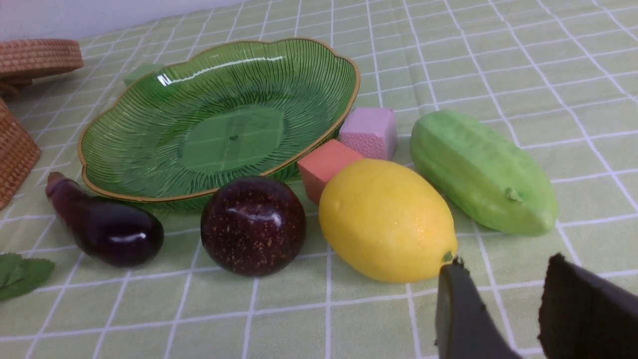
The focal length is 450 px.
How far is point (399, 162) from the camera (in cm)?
36.9
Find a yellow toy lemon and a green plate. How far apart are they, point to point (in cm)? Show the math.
Yellow toy lemon: pixel (386, 222), depth ≈ 25.3 cm
Green plate: pixel (220, 117), depth ≈ 47.4 cm
Offset across the image ≈ 17.2 cm
Depth offset = 47.4 - 25.3 = 22.1 cm
Straight-line distance = √(offset across the image² + depth offset²) = √(17.2² + 22.1²) = 28.0 cm
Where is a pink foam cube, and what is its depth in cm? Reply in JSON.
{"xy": [369, 128], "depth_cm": 34.9}
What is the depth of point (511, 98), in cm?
40.8
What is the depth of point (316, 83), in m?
0.458
